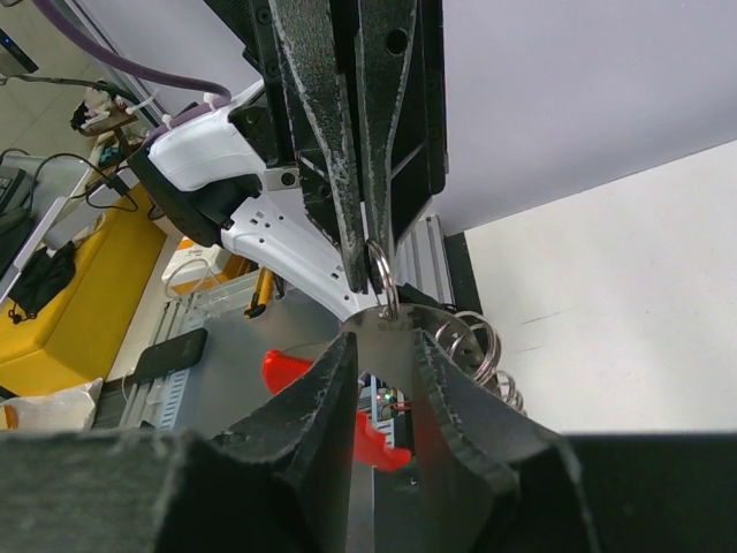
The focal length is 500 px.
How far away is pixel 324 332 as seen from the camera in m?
0.77

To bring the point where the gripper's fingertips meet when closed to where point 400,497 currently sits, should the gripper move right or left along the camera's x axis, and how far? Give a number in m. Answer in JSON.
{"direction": "right", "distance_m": 0.031}

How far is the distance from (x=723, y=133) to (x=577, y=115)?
238 millimetres

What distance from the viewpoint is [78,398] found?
2169mm

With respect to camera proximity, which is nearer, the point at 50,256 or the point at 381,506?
the point at 381,506

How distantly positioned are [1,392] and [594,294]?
8.582 feet

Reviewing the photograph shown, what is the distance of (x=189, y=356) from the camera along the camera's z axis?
2.785 feet

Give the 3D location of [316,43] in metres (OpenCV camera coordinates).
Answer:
(-0.018, -0.080, 0.172)

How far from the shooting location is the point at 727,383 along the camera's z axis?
1.559 feet

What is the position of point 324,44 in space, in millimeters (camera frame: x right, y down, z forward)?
(-15, -80, 172)

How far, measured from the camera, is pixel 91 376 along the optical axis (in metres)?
2.20

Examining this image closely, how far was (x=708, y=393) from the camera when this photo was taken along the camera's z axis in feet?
1.56

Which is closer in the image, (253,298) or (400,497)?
(400,497)

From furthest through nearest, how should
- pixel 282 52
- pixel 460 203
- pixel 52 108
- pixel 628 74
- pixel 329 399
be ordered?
pixel 52 108 → pixel 460 203 → pixel 628 74 → pixel 282 52 → pixel 329 399

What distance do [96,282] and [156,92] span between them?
1964 millimetres

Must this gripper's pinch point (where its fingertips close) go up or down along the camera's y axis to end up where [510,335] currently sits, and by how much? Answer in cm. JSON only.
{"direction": "down", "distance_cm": 5.6}

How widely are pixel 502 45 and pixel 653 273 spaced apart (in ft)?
1.15

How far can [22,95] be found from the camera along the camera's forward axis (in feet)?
9.03

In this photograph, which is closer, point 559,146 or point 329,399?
point 329,399

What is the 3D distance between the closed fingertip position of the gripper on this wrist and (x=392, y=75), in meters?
0.09

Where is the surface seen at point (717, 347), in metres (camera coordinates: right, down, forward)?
(0.366, 0.074, 0.501)

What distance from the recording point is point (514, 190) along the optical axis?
0.80 metres

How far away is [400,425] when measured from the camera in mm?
603

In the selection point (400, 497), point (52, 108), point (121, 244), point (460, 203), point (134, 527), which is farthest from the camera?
point (52, 108)

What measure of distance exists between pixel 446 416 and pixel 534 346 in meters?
0.55

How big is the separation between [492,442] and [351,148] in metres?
0.12

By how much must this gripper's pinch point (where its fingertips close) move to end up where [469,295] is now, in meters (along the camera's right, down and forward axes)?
(0.138, 0.008, 0.546)
